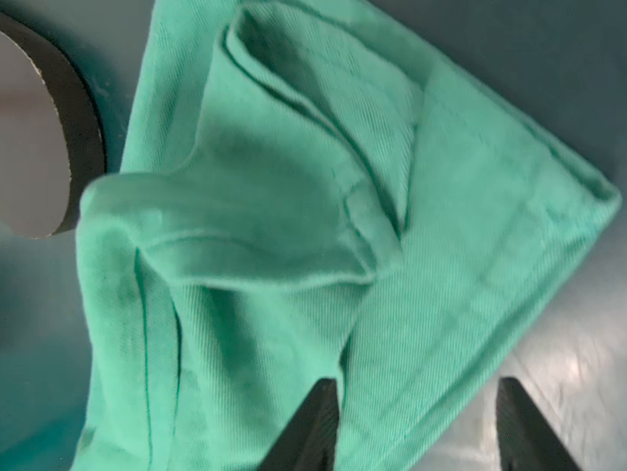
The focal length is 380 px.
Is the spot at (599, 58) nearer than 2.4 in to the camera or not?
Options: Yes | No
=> No
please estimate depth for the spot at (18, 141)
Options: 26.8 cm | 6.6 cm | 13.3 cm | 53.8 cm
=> 26.8 cm
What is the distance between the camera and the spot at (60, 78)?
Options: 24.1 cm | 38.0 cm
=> 24.1 cm
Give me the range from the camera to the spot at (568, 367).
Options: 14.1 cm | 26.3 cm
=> 14.1 cm
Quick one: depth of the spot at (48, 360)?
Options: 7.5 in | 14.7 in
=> 14.7 in
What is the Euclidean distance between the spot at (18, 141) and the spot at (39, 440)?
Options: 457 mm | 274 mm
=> 274 mm
